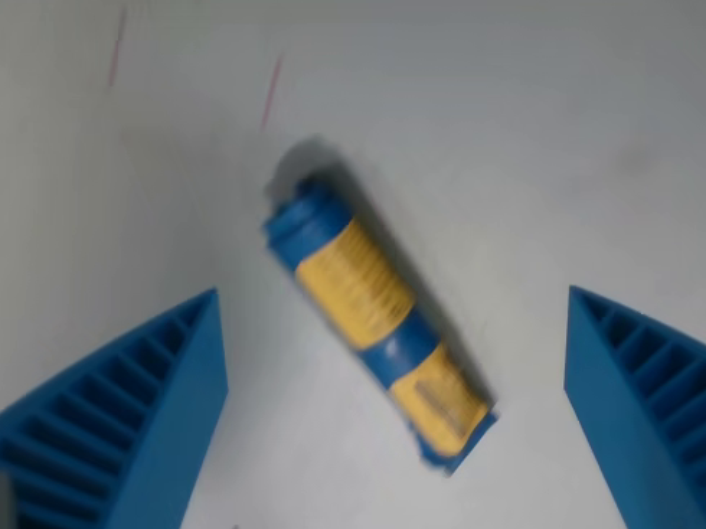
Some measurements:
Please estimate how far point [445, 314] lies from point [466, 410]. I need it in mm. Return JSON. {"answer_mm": 46}
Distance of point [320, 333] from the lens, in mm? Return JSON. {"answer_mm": 416}
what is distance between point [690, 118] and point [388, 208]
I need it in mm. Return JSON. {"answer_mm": 137}
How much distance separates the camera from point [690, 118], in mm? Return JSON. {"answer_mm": 376}
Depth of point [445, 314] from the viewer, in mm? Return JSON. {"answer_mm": 411}
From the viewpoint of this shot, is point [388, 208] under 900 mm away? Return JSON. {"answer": true}
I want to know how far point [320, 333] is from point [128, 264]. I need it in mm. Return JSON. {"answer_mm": 93}
